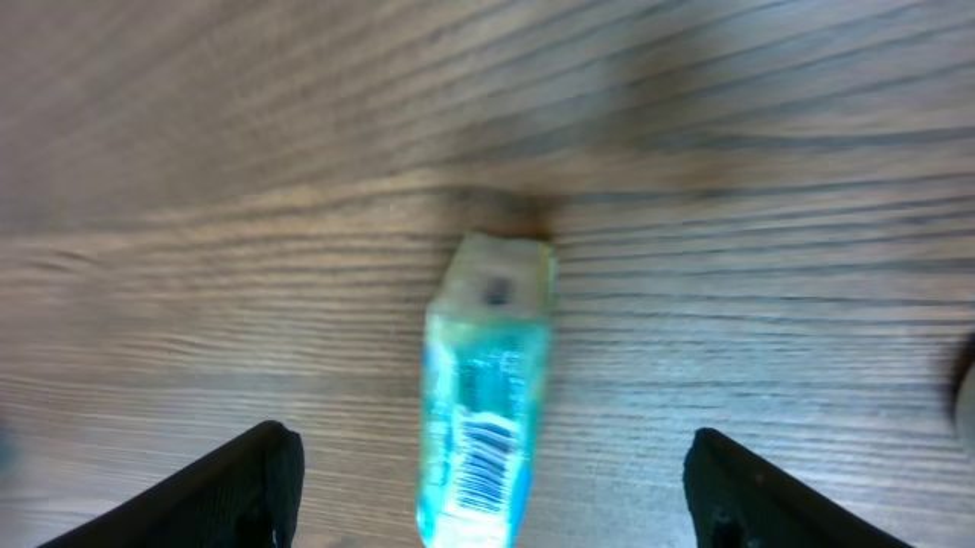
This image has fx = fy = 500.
Getting the fingertips onto the teal packet requires moving 1 mm right, 15 mm up and 28 mm forward.
